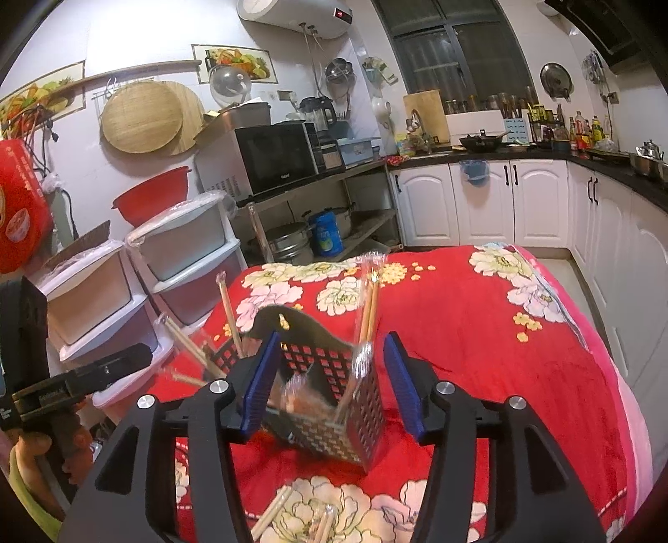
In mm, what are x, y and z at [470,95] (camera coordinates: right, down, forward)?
(1160, -1496, 1516)

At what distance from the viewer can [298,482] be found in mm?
204

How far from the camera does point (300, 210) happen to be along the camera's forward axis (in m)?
1.516

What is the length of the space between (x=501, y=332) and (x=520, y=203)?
1440mm

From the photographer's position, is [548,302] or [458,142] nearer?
[548,302]

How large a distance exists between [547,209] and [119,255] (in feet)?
6.822

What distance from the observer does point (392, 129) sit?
1.948 metres

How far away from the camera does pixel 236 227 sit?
0.969m

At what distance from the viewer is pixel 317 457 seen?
232mm

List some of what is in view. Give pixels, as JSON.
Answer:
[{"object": "caddy", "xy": [334, 401]}]

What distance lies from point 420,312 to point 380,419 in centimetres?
21.7

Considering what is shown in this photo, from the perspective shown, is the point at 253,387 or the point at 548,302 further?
the point at 548,302

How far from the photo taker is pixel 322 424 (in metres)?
0.174

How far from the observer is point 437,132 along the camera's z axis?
174.8cm

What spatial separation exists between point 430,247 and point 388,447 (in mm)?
1747

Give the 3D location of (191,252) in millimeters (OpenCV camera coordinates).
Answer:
(-425, -65, 695)

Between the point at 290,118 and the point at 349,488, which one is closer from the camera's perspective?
the point at 349,488

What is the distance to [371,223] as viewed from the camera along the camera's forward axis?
5.030ft
